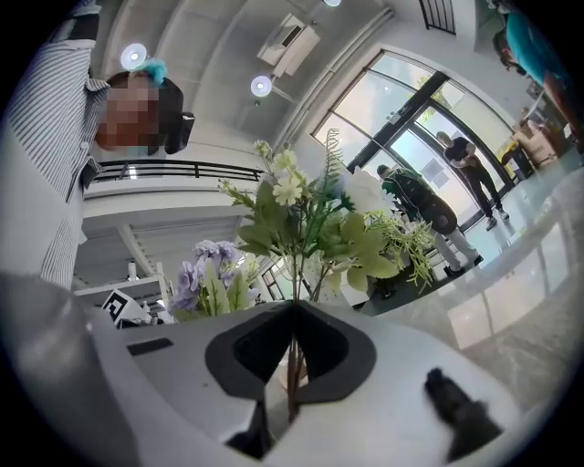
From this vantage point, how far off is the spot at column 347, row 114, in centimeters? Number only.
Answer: 295.6
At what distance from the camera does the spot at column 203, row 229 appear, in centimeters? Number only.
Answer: 239.8
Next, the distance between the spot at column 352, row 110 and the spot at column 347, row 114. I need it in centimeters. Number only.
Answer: 18.2
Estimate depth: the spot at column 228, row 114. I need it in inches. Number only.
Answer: 125.0
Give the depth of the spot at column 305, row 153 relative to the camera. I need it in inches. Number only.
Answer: 149.2
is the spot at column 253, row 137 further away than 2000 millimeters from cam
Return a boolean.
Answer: true
